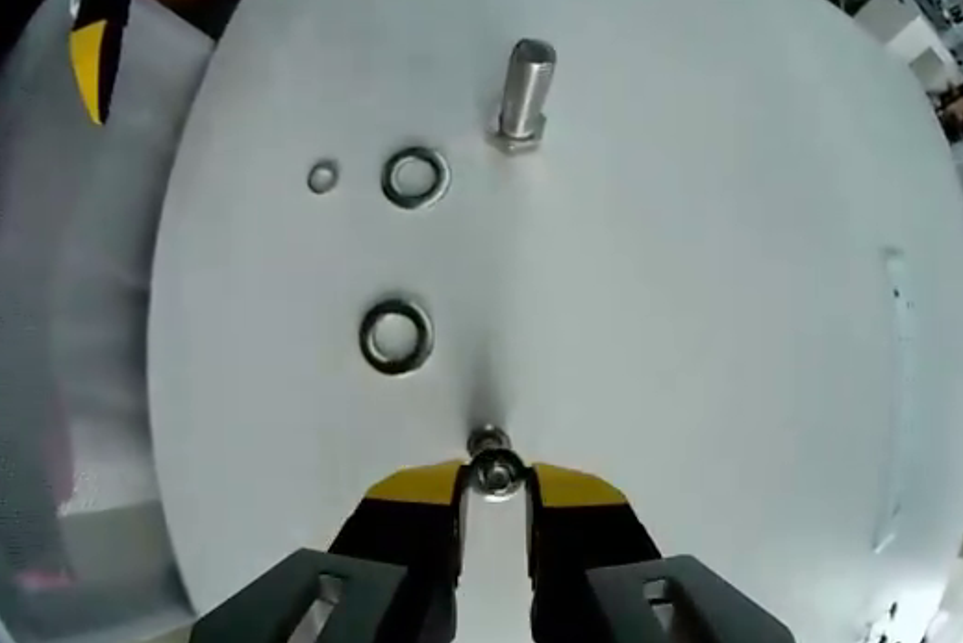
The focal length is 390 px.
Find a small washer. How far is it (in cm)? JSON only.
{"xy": [413, 156], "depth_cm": 19.5}
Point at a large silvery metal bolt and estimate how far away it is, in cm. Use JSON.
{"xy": [532, 56], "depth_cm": 13.7}
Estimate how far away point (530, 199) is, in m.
0.195
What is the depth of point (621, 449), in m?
0.173
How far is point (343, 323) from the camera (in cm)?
17.9
